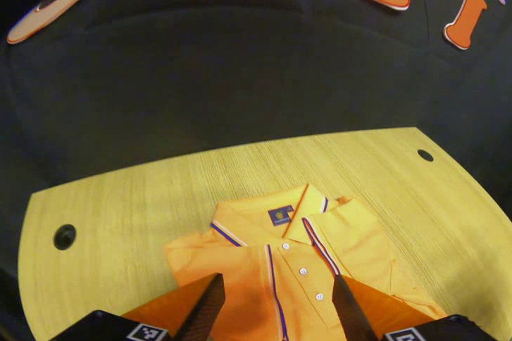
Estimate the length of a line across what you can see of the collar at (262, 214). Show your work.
True size ≈ 15.6 cm
Opposite edges: (213, 216), (317, 213)
Size in pixels = √((317 − 213)² + (216 − 213)²) = 104 px
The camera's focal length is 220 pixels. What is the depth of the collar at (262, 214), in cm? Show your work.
Depth = focal length × true size ÷ size in pixels = 220 × 15.6 ÷ 104 = 33.0 cm
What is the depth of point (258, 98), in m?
0.376
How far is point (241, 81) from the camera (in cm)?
33.3
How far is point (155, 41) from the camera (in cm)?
21.2
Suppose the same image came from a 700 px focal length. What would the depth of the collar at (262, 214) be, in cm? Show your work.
Depth = focal length × true size ÷ size in pixels = 700 × 15.6 ÷ 104 = 105.0 cm
